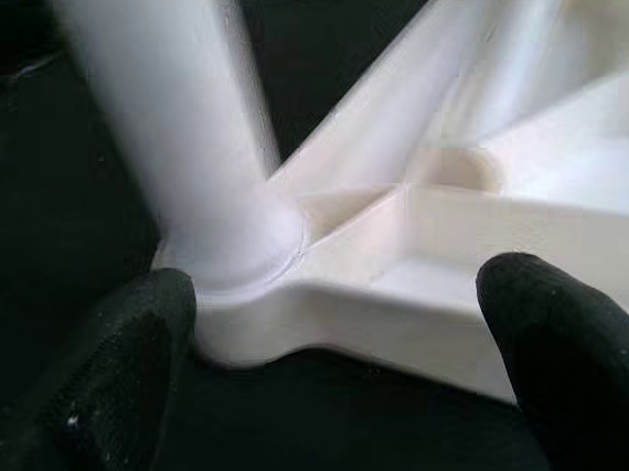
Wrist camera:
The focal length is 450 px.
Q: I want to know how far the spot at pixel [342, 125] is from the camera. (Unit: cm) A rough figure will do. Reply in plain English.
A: 22 centimeters.
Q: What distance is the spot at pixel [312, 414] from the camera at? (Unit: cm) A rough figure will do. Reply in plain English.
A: Around 16 centimeters.
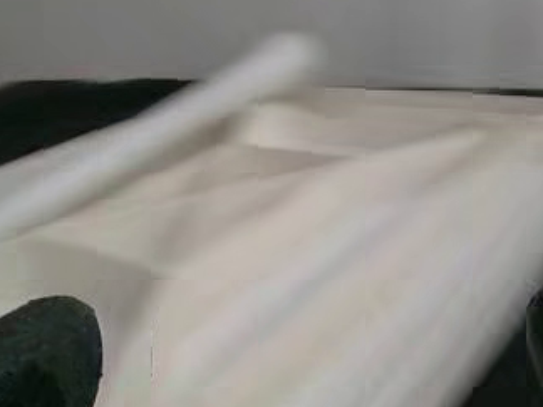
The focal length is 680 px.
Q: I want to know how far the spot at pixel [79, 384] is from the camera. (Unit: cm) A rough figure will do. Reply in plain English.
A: 9 centimeters.
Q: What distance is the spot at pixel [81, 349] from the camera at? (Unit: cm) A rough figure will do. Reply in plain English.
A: Around 9 centimeters.
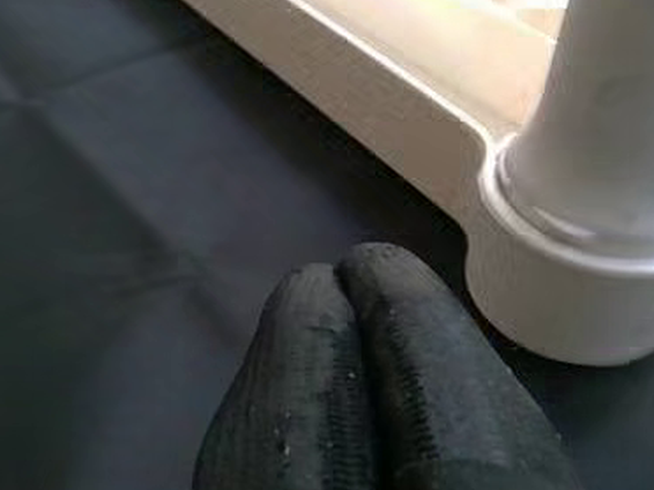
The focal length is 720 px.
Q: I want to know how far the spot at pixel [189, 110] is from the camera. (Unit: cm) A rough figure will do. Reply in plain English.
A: 25 centimeters.
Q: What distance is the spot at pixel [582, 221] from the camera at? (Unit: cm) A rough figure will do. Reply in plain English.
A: Around 15 centimeters.
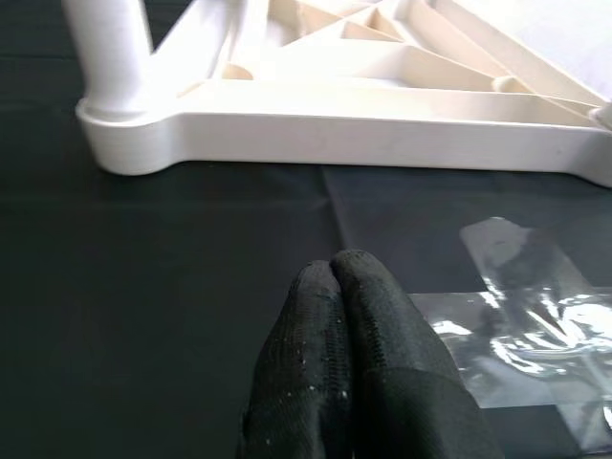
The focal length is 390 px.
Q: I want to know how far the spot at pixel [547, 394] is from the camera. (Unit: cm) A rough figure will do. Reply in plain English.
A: 19 centimeters.
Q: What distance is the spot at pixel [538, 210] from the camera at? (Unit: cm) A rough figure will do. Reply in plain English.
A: Around 28 centimeters.
